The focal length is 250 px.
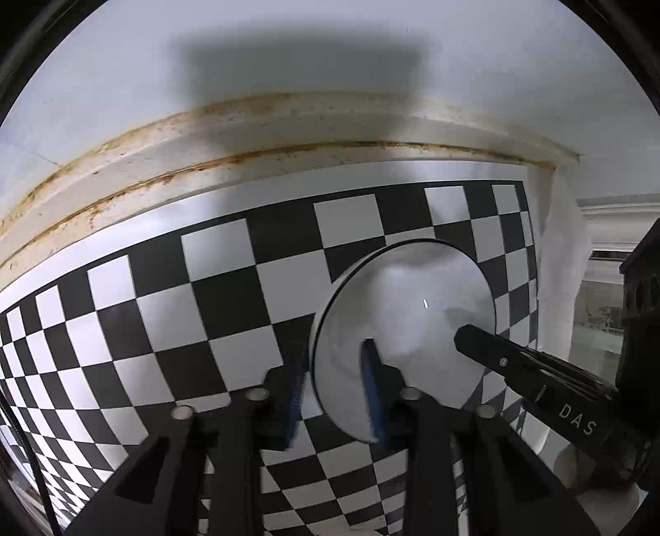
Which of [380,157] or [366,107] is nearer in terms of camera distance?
[366,107]

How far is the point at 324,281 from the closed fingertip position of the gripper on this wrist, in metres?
0.050

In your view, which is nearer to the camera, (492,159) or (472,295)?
(472,295)

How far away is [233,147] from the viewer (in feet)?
0.441

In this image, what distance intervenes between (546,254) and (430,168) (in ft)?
0.631

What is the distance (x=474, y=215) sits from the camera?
0.198 meters

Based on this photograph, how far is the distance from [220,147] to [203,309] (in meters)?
0.104

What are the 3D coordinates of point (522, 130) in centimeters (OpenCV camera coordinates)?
(18.7, -14.6, 16.0)

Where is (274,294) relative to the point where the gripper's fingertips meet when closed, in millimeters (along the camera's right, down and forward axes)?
(-36, -25, 30)

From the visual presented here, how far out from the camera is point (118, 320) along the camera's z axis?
13.2cm

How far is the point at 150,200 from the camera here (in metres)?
0.134

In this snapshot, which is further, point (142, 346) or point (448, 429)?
point (142, 346)

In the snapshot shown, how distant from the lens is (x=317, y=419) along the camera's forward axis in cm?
17.2

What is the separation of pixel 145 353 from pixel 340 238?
0.535ft

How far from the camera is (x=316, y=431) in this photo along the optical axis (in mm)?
172

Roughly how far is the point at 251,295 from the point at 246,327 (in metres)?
0.022

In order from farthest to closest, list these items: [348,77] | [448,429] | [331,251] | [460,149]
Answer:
1. [460,149]
2. [331,251]
3. [348,77]
4. [448,429]

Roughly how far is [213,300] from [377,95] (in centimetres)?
16.6

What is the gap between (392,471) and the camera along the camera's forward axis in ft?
0.638

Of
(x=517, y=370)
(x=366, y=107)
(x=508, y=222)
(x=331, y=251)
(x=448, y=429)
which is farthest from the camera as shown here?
(x=508, y=222)

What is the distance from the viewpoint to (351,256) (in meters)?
0.171

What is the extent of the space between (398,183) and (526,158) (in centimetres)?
20.2

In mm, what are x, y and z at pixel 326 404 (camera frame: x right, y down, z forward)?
(-2, 58, 107)

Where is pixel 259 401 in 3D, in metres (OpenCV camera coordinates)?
(-0.023, 0.039, 0.072)

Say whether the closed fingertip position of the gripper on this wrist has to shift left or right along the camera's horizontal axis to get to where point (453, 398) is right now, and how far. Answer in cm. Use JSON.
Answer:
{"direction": "right", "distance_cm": 7.1}

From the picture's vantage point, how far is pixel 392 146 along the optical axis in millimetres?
174

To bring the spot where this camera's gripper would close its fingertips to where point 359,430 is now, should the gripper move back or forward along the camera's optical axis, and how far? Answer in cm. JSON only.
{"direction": "back", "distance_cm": 2.0}
